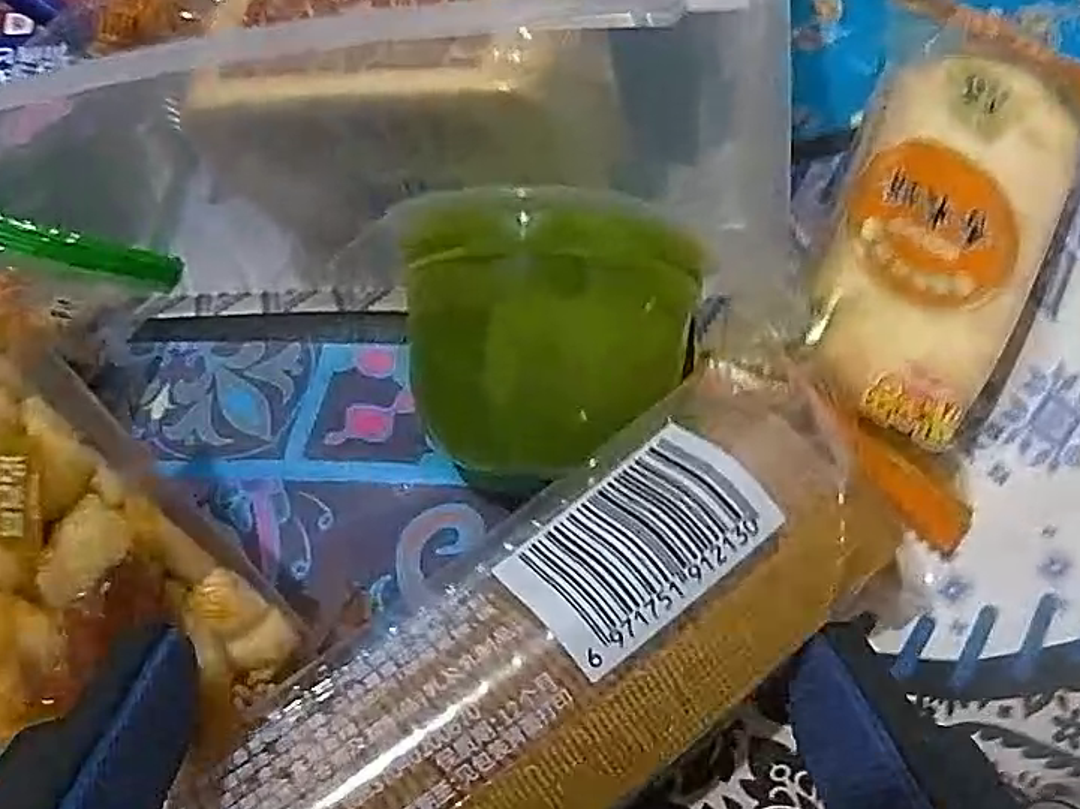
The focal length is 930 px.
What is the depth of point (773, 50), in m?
0.112
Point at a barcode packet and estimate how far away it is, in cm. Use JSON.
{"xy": [516, 700], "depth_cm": 10.1}
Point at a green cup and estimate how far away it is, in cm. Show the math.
Position in the image: (545, 337)
Edges: (409, 351), (695, 322)
Size in pixels = √((695 - 409)² + (351 - 322)²) = 287 px
True size ≈ 4.5 cm
Distance from the camera = focal length · true size / size in pixels = 930 · 4.5 / 287 = 14.6 cm
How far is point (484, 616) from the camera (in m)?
0.109
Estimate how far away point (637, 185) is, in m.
0.145
